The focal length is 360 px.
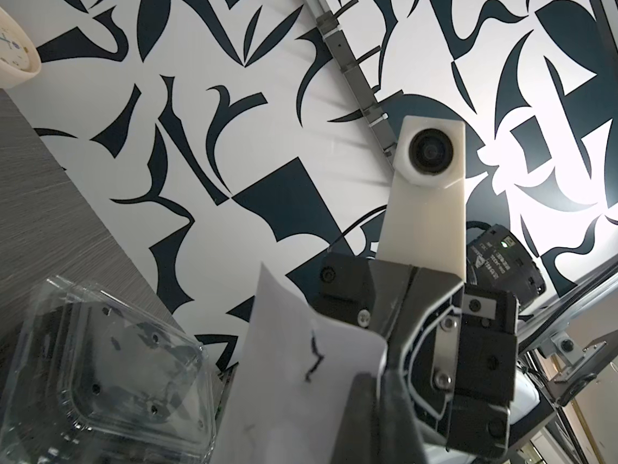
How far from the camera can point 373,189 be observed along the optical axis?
67.4 centimetres

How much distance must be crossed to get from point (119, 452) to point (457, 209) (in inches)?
13.23

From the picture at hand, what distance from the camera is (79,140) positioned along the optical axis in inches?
25.53

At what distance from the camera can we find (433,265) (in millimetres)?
176

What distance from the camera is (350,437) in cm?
7.5

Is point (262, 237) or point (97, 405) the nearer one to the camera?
point (97, 405)

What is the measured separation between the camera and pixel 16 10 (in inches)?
23.65

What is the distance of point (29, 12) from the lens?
0.601 meters

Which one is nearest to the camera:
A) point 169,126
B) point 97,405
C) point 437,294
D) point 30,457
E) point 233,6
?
point 437,294

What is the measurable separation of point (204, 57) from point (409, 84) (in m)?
0.357

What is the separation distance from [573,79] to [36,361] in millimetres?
867

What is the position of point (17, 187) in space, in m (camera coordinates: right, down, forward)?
(-0.340, -0.055, 0.497)

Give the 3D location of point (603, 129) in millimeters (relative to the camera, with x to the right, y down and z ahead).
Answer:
(607, -195, 641)

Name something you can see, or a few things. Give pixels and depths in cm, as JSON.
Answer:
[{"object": "avocado box", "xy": [104, 394], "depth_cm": 34.4}]

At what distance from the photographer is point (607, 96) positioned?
2.052 ft

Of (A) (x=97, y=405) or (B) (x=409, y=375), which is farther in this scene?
(A) (x=97, y=405)

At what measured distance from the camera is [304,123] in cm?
64.3

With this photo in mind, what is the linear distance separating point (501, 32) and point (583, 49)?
0.177m
